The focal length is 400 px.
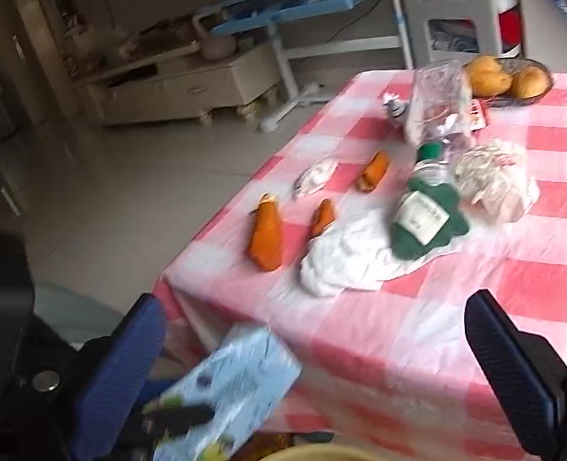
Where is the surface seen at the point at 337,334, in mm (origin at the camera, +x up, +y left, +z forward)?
(-71, -36, 261)

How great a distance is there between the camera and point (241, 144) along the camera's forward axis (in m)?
1.670

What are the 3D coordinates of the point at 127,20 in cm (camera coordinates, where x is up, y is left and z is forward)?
(141.9, 111.6, 232.2)

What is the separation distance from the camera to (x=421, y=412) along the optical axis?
24.0 centimetres

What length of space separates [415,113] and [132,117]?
2.336m

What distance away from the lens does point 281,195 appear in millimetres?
418

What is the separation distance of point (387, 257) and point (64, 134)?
3.557 m

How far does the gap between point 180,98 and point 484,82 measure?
1.773m

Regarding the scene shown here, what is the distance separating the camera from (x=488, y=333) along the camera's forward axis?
3.71 inches

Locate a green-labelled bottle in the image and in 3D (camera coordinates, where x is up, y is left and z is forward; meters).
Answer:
[425,216], at (0.009, -0.107, 0.287)

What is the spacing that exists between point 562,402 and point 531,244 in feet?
0.766

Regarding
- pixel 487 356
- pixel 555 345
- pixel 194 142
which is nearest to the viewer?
pixel 487 356

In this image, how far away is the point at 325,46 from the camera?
1556 mm

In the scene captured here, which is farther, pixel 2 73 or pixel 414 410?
pixel 2 73

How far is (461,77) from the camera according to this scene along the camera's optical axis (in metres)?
0.359

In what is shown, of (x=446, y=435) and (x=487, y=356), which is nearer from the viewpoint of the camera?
(x=487, y=356)

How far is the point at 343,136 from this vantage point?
48.0 centimetres

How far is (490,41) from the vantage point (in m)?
1.044
